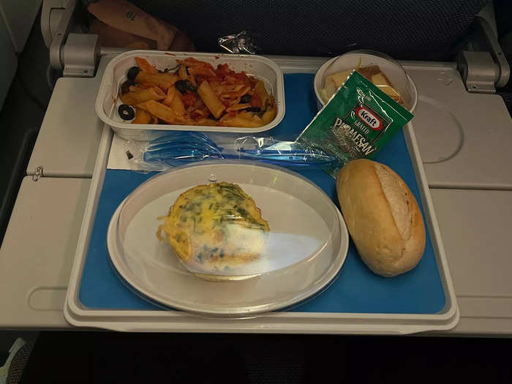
> what's the real distance the plastic food container located at (x=245, y=283) to the blue tray mat located at (x=345, y=284)
1: 520 mm 2: 285 mm 3: 85 mm 4: 156 mm
3: 85 mm
> Work out how far the green foil packet located at (x=355, y=122) is from the clear plastic wrapper located at (x=211, y=151).
1: 95 mm 2: 135 mm 3: 191 mm 4: 271 mm
2: 135 mm
> distance camera the crusty bread roll located at (x=380, y=217)
1: 2694 mm 2: 575 mm 3: 266 mm 4: 1245 mm
2: 575 mm
> Checking: how far is the green foil packet located at (x=355, y=122) from my camera right now?
1: 306 mm 2: 626 mm
2: 626 mm
> What's the depth of the plastic food container located at (x=245, y=283) in this frame?
1: 916 mm 2: 581 mm 3: 368 mm 4: 233 mm
2: 581 mm
> Depth estimate for point (x=110, y=162), please.
1: 361 mm 2: 639 mm
2: 639 mm
> Tell me how far into the scene the clear plastic wrapper located at (x=211, y=151) sits, measured from the camera.
1: 1366 mm 2: 641 mm
2: 641 mm
> What is the depth value of the blue tray mat?
1: 586 mm 2: 3800 mm 3: 2038 mm 4: 1093 mm
1: 586 mm
